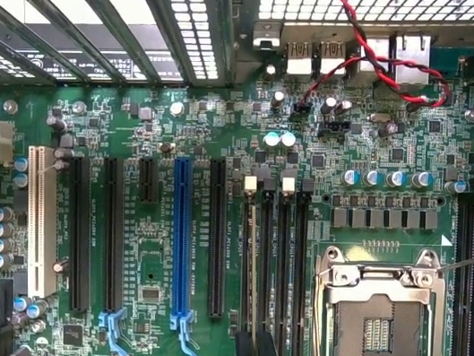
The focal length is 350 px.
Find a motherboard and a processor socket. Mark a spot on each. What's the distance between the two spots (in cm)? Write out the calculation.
Motherboard: at (173, 220), depth ≈ 21.0 cm
Processor socket: at (384, 309), depth ≈ 20.6 cm
Gap across the image ≈ 13.5 cm
Depth gap = 21.0 - 20.6 = 0.4 cm
Total distance = √(gap across the image² + depth gap²) = √(13.5² + 0.4²) = 13.5 cm
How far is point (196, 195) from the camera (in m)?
0.210
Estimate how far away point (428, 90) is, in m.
0.203
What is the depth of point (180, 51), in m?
0.158
